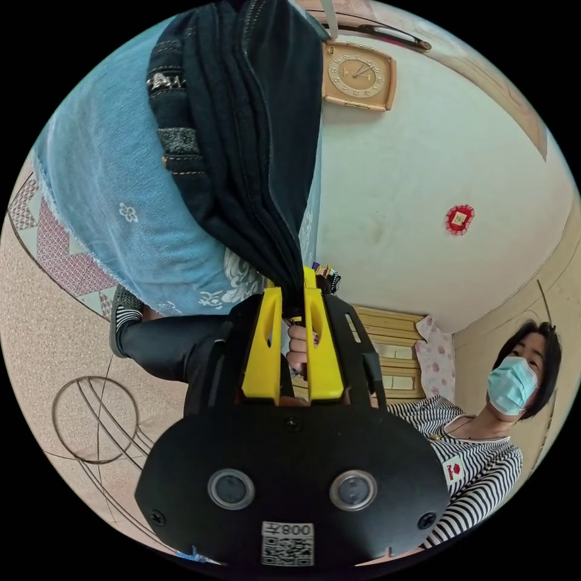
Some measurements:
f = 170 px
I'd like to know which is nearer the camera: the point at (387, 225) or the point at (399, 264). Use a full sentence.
Of the point at (387, 225) and the point at (399, 264), the lower depth value goes to the point at (387, 225).
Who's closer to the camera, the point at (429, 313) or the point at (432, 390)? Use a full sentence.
The nearer to the camera, of the point at (429, 313) and the point at (432, 390), is the point at (432, 390).
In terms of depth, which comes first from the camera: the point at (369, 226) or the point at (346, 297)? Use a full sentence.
Comparing the point at (369, 226) with the point at (346, 297), the nearer to the camera is the point at (369, 226).
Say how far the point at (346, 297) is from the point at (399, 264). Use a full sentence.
The Euclidean distance from the point at (346, 297) to the point at (399, 264) measures 96 centimetres.
